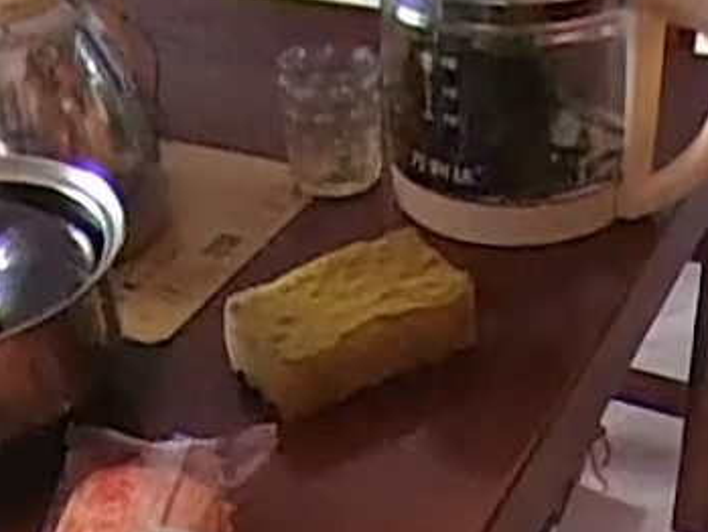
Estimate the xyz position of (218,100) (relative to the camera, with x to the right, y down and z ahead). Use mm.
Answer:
(-115, -140, 1069)

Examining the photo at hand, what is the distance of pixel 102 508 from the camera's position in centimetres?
48.6

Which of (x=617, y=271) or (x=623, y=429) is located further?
(x=623, y=429)

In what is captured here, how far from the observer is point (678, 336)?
144.0 cm

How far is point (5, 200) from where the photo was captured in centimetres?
60.8

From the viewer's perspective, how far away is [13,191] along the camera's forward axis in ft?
2.002

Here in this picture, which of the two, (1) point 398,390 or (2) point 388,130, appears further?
(2) point 388,130

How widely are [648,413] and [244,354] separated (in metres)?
1.010

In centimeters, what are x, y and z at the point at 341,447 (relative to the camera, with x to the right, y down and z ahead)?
(-0.7, 9.9, 67.4)

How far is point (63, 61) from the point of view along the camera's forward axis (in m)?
0.701

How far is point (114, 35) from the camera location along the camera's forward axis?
75.0 centimetres

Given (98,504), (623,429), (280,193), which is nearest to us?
(98,504)

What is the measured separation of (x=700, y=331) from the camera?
1.511m

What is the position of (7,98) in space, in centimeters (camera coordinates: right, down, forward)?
(-18.9, -9.1, 68.8)

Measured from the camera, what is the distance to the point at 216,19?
1022 millimetres

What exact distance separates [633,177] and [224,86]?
43.3 centimetres

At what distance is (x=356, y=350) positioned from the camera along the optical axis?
59.1 cm

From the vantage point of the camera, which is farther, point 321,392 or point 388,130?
point 388,130

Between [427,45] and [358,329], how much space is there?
0.192 metres

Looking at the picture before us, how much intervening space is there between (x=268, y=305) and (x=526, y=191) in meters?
0.184

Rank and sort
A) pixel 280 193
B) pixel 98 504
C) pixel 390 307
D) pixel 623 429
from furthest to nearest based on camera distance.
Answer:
pixel 623 429
pixel 280 193
pixel 390 307
pixel 98 504

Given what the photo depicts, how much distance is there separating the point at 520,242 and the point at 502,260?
15 millimetres

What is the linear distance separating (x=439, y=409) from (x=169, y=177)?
23.1 centimetres
